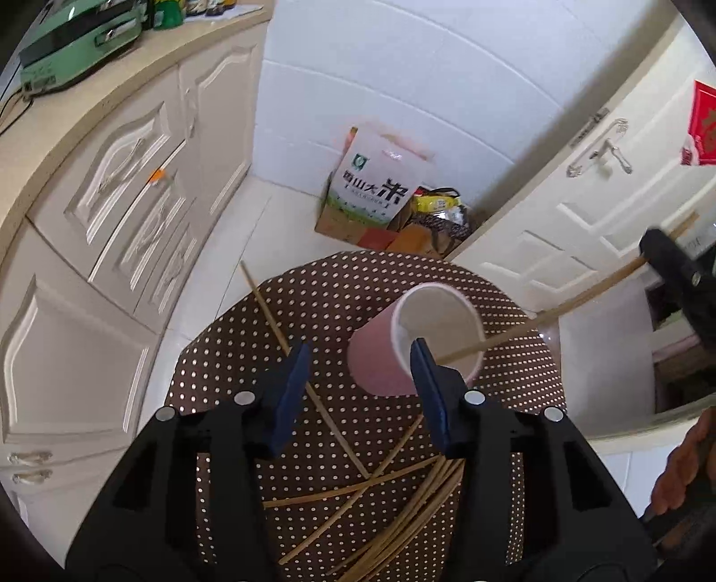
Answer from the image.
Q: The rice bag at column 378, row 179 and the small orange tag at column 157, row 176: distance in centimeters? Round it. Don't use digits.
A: Sixty-four centimetres
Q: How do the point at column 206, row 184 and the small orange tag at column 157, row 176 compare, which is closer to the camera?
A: The small orange tag at column 157, row 176
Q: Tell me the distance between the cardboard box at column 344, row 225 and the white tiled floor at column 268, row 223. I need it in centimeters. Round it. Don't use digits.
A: Thirty-two centimetres
